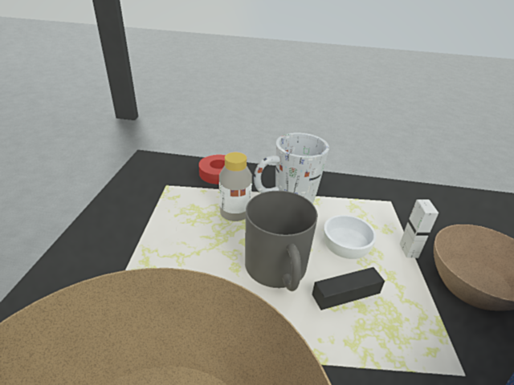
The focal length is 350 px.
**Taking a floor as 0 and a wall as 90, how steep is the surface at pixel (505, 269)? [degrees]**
55

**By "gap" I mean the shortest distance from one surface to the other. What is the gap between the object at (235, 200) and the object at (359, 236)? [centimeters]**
11.2

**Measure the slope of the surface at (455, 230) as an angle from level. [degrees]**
77

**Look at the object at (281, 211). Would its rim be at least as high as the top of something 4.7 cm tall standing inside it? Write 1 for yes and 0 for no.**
1

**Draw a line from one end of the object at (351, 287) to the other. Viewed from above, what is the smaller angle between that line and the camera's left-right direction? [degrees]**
19

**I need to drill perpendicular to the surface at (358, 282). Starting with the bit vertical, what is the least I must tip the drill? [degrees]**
2

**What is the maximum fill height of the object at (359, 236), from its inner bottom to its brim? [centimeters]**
2.0

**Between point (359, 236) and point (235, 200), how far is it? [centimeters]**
18.2

